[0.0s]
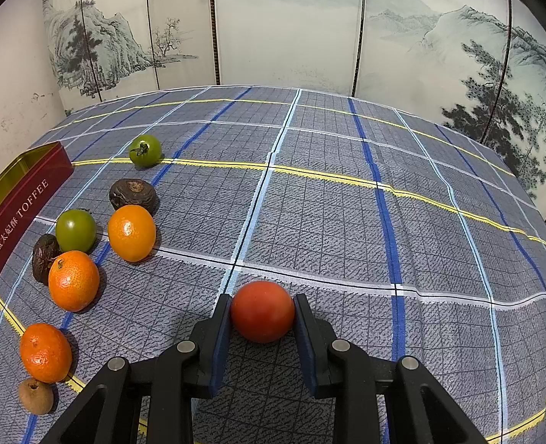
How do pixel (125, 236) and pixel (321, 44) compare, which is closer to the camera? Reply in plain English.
The closer one is pixel (125, 236).
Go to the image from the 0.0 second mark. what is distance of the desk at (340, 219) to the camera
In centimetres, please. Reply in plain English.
17.6 cm.
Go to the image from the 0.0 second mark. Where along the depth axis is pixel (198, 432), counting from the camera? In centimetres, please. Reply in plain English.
7.4 cm.
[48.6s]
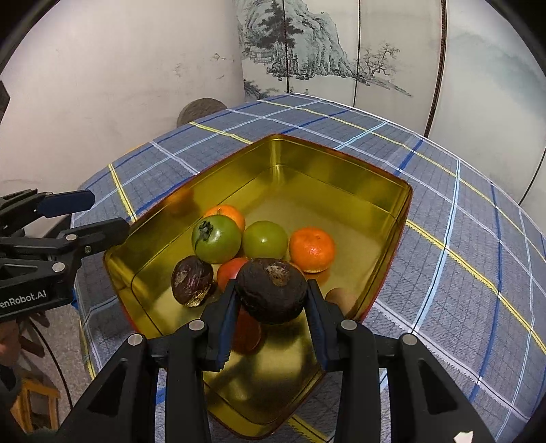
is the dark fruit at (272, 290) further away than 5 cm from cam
yep
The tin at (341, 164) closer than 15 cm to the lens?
nope
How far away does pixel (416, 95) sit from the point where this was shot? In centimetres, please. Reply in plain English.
That's 54.1 cm.
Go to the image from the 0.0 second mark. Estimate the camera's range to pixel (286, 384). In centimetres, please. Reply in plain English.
Around 9.6 cm.
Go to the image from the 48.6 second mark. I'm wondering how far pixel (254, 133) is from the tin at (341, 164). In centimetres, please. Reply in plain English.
Estimated: 21.0 cm.
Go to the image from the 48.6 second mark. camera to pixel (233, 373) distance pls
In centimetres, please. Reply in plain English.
Roughly 12.1 cm.
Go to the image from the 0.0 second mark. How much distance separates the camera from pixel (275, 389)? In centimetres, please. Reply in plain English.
It's about 9.4 cm away.
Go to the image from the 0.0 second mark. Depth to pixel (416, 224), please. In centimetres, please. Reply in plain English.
17.6 cm, roughly.
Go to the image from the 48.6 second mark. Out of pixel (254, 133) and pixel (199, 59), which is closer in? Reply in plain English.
Should be pixel (254, 133).
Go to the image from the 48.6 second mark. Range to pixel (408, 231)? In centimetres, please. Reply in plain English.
It's about 19.4 cm away.
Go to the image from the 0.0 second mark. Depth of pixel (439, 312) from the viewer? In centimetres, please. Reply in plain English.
About 12.0 cm from the camera.
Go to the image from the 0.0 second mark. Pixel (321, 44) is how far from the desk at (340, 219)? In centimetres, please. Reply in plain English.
~74.0 cm
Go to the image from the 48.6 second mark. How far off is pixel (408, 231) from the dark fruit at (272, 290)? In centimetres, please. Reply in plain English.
They're about 17.9 cm apart.
